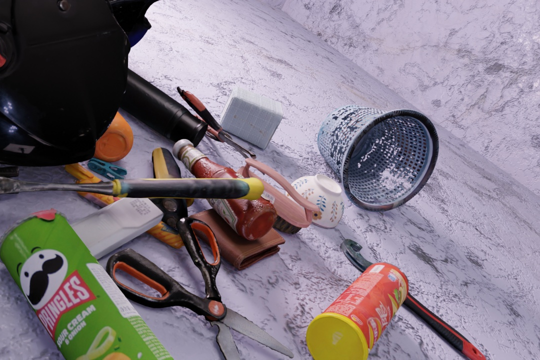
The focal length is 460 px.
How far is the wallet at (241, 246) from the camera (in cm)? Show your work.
Edge pixels: (190, 215), (280, 244)
Real span across the line of sight: about 13.4 cm
Span in pixels = sqrt((280 - 190)^2 + (244 - 215)^2) = 95 px
Depth = focal length * real span / span in pixels = 460 * 13.4 / 95 = 64.9 cm
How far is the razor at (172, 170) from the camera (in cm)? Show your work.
Edge pixels: (153, 149), (183, 217)
Real span across the line of sight: about 10.6 cm
Span in pixels = sqrt((183 - 153)^2 + (217 - 149)^2) = 74 px
Depth = focal length * real span / span in pixels = 460 * 10.6 / 74 = 65.9 cm
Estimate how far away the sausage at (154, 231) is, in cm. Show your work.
Edge pixels: (79, 182), (182, 244)
Real span across the line of sight: about 15.1 cm
Span in pixels = sqrt((182 - 79)^2 + (244 - 182)^2) = 120 px
Depth = focal length * real span / span in pixels = 460 * 15.1 / 120 = 57.9 cm
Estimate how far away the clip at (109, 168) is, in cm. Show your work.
Edge pixels: (87, 162), (124, 177)
Real span across the line of sight: about 5.5 cm
Span in pixels = sqrt((124 - 87)^2 + (177 - 162)^2) = 40 px
Depth = focal length * real span / span in pixels = 460 * 5.5 / 40 = 63.2 cm
